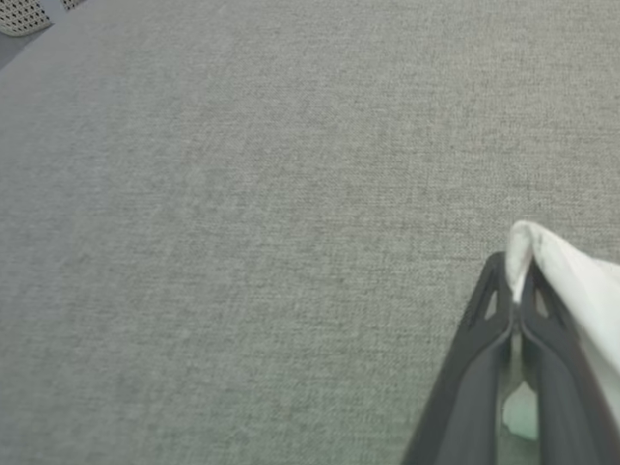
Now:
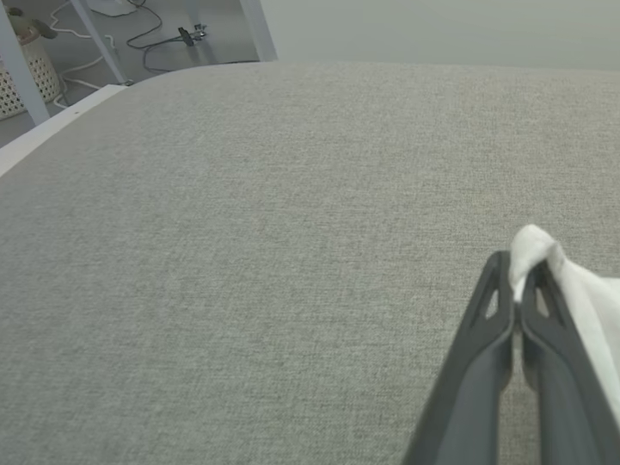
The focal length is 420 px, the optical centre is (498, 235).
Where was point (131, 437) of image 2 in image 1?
[152, 371]
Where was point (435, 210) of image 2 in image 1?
[525, 88]
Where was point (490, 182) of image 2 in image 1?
[594, 54]
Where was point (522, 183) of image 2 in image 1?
out of view
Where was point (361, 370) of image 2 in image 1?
[447, 292]
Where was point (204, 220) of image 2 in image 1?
[230, 101]
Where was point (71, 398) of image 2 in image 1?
[78, 319]
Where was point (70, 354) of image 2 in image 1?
[75, 264]
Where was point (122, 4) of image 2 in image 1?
out of view
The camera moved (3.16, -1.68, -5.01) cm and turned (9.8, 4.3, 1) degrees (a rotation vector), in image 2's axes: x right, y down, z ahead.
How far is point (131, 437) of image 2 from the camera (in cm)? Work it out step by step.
Same point in image 1: (152, 371)
Lens distortion: too large to triangulate
Estimated depth ≈ 14.9 cm
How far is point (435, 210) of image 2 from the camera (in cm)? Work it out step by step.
Same point in image 1: (525, 88)
Lens distortion: small
Without the rotation = (525, 88) rotated by (-9.8, -4.3, -1) degrees = (491, 165)
Shift in x = 491 - 435 = 56 px
Pixels from centre = 491 - 498 = -7 px
Depth = (focal length × move right - pixels from centre × move ahead) / shift = (420 × 3.16 - (-7) × (-5.01)) / 56 = (1327.2 - 35.07) / 56 = 1292.13 / 56 = 23.1 cm
